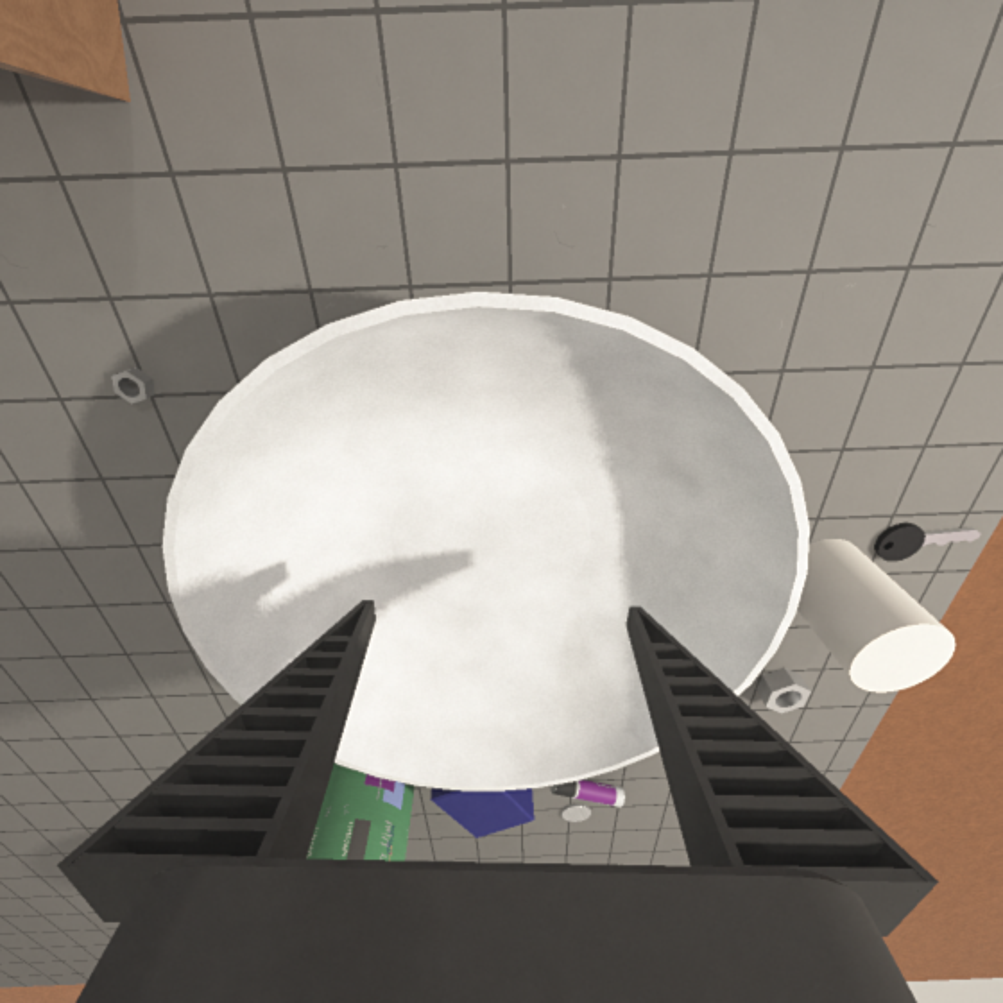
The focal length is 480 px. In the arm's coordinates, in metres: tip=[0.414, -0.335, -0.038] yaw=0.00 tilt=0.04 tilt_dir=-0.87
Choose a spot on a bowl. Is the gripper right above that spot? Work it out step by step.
Bowl: pixel (488, 531)
Going straight down, the gripper lands at: (498, 525)
Error right in the picture ≈ -0.004 m
Error up in the picture ≈ -0.003 m
Picture right, in the arm's axes = (cos(yaw), sin(yaw)) = (cos(0.00), sin(0.00)) = (1.000, 0.000)
Picture up, in the arm's axes = (-sin(yaw), cos(yaw)) = (0.000, 1.000)
Move = error right · picture right + error up · picture up = -0.004 · (1.000, 0.000) + (-0.003) · (0.000, 1.000) = (-0.004, -0.003) m
Target = tip + move = (0.414, -0.335) + (-0.004, -0.003) = (0.410, -0.338) m
Length of the move = √((-0.004)² + (-0.003)²) = 0.005 m
Lined up (within 0.02 m)? 0.005 < 0.02, so yes
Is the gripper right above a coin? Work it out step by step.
Coin: pixel (575, 812)
Going straight down, the gripper lands at: (498, 525)
Error right in the picture ≈ 0.053 m
Error up in the picture ≈ -0.218 m
Picture right, in the arm's axes = (cos(yaw), sin(yaw)) = (cos(0.00), sin(0.00)) = (1.000, 0.000)
Picture up, in the arm's axes = (-sin(yaw), cos(yaw)) = (0.000, 1.000)
Move = error right · picture right + error up · picture up = 0.053 · (1.000, 0.000) + (-0.218) · (0.000, 1.000) = (0.053, -0.218) m
Target = tip + move = (0.414, -0.335) + (0.053, -0.218) = (0.467, -0.553) m
Length of the move = √(0.053² + (-0.218)²) = 0.224 m
Lined up (within 0.02 m)? 0.224 ≥ 0.02, so no
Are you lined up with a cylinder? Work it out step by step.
Cylinder: pixel (869, 620)
Going straight down, the gripper lands at: (498, 525)
Error right in the picture ≈ 0.128 m
Error up in the picture ≈ -0.013 m
Picture right, in the arm's axes = (cos(yaw), sin(yaw)) = (cos(0.00), sin(0.00)) = (1.000, 0.000)
Picture up, in the arm's axes = (-sin(yaw), cos(yaw)) = (0.000, 1.000)
Move = error right · picture right + error up · picture up = 0.128 · (1.000, 0.000) + (-0.013) · (0.000, 1.000) = (0.128, -0.013) m
Target = tip + move = (0.414, -0.335) + (0.128, -0.013) = (0.542, -0.348) m
Length of the move = √(0.128² + (-0.013)²) = 0.129 m
Lined up (within 0.02 m)? 0.129 ≥ 0.02, so no
